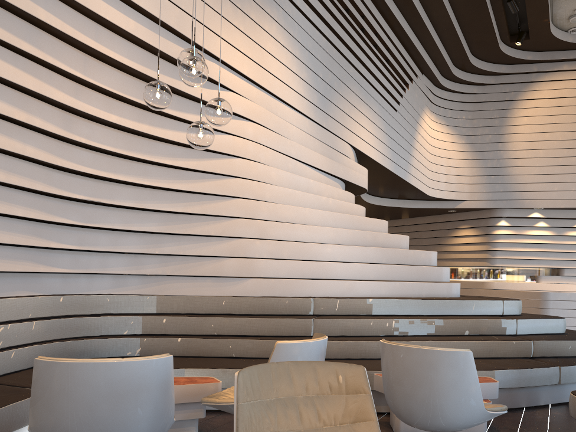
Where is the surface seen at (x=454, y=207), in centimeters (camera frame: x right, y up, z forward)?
(370, 18, 1172)

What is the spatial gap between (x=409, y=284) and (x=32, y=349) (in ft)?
11.9

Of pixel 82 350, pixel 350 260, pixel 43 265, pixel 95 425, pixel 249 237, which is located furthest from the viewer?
pixel 350 260

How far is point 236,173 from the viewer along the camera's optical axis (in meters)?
4.74

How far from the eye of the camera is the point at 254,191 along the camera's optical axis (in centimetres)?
487

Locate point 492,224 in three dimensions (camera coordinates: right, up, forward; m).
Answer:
(4.61, -0.20, 11.82)

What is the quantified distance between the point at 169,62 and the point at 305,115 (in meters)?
2.17

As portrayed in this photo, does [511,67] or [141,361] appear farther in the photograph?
[511,67]

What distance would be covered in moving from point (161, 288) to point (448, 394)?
2.76 m

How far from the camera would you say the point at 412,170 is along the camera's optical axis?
32.7 feet

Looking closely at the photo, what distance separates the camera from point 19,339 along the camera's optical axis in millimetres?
3576

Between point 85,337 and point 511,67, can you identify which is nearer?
point 85,337

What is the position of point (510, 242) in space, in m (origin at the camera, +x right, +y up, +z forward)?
(5.04, -0.60, 11.85)

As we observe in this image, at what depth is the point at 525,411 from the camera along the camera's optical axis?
435cm

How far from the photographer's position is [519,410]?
4.36 m

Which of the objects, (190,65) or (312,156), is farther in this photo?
(312,156)

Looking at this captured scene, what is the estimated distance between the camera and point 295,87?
5.68 metres

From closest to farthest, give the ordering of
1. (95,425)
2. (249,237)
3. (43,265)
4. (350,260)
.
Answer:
(95,425) < (43,265) < (249,237) < (350,260)

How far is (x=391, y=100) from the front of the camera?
28.9 ft

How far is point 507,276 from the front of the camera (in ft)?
40.7

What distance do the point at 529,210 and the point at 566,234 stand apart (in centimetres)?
109

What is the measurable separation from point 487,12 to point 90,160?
8147 mm

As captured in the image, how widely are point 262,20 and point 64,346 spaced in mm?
3410
